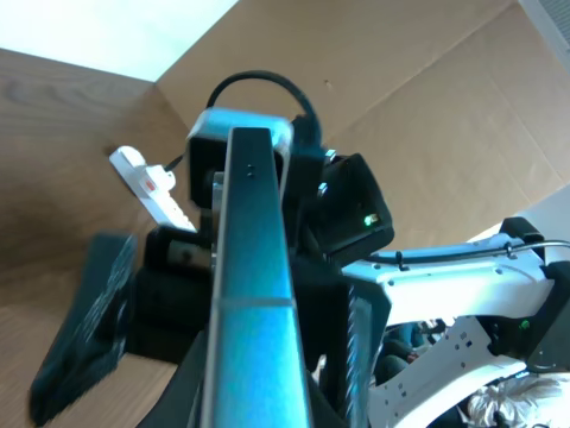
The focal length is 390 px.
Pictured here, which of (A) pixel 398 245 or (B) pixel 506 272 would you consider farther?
(A) pixel 398 245

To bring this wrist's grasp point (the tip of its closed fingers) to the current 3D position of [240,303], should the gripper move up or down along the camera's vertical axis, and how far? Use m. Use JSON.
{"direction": "up", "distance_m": 0.018}

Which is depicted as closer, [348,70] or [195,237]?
[195,237]

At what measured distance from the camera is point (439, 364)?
43.7cm

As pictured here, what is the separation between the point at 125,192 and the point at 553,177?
0.945m

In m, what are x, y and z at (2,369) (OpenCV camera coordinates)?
(-0.239, 0.132, 0.306)

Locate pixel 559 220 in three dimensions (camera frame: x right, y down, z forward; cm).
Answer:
(249.5, 6.0, 370.1)

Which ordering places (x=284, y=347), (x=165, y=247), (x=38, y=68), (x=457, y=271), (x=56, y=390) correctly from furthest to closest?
(x=38, y=68), (x=457, y=271), (x=165, y=247), (x=56, y=390), (x=284, y=347)

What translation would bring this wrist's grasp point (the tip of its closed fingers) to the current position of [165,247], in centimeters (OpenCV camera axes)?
(-5.1, -1.7, 9.4)

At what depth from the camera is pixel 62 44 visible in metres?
0.656

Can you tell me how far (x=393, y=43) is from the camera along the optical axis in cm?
92.9

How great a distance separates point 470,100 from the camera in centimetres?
93.3

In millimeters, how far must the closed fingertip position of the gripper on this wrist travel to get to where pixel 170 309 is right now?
106

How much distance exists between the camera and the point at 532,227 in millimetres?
380

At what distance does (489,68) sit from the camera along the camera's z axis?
2.996ft

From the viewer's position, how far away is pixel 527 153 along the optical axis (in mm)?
940

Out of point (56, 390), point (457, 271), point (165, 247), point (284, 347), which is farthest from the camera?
point (457, 271)

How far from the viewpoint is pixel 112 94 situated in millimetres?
797

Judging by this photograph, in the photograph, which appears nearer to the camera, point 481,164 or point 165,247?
point 165,247

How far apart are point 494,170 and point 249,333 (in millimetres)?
1031

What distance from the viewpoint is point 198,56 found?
3.339ft

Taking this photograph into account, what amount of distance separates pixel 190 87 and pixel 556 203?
380.0 centimetres

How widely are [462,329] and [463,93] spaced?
2.250ft

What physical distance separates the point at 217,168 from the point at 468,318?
36.9 cm

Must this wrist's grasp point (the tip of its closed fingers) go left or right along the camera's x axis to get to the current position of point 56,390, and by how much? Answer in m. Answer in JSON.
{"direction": "left", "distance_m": 0.071}

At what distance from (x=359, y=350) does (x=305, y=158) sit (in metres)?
0.085

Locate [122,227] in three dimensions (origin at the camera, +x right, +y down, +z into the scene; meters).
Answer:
(-0.245, 0.021, 0.563)
